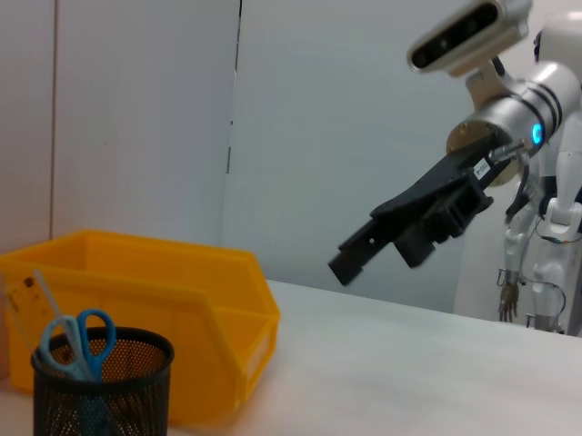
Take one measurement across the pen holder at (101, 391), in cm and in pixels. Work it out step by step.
Real span ~ 7.4 cm
Opposite edges: (34, 381), (169, 381)
Span in the image = 169 - 34 = 135 px
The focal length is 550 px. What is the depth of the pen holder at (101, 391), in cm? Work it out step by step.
Distance = focal length * real span / span in the image = 550 * 7.4 / 135 = 30.1 cm
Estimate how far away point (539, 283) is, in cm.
172.9
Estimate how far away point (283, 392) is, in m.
0.520
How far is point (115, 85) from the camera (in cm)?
60.0
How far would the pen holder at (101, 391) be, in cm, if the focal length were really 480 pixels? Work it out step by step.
Distance = focal length * real span / span in the image = 480 * 7.4 / 135 = 26.3 cm
